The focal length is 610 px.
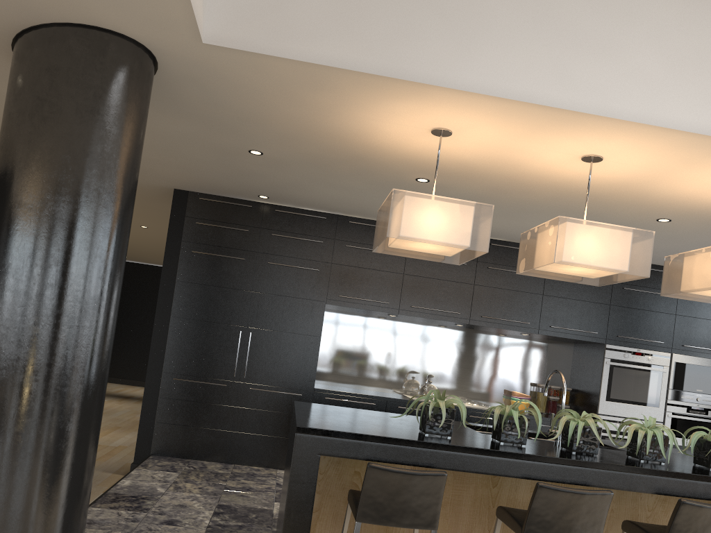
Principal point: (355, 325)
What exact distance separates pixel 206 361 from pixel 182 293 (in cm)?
68

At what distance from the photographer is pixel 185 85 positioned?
10.8 ft

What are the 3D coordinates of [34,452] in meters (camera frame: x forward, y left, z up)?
(2.70, 1.42, -0.56)

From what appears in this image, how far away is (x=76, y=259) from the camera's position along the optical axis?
276 centimetres

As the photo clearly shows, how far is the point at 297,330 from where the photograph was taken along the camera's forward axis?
231 inches

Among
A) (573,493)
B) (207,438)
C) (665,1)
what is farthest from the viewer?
(207,438)

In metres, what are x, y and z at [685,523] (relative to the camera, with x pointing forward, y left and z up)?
(2.88, -1.55, -0.93)

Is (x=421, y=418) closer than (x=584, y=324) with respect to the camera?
Yes

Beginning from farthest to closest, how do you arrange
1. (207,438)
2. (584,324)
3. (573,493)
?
(584,324), (207,438), (573,493)

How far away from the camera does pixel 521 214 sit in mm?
5058

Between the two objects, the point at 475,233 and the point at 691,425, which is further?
the point at 691,425

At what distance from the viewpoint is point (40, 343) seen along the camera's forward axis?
272 centimetres

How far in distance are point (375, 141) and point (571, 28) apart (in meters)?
1.26

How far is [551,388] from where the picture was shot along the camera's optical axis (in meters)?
6.70

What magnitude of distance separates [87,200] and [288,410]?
342cm

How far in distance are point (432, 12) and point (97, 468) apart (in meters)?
4.98

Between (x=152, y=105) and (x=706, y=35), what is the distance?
3040 millimetres

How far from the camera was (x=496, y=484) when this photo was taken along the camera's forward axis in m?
3.46

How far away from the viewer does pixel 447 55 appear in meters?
2.91

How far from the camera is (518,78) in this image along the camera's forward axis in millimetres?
2947

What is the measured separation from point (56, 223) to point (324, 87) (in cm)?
144

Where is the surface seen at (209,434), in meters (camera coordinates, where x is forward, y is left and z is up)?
(5.76, 1.37, -1.03)

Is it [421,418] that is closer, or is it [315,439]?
[315,439]
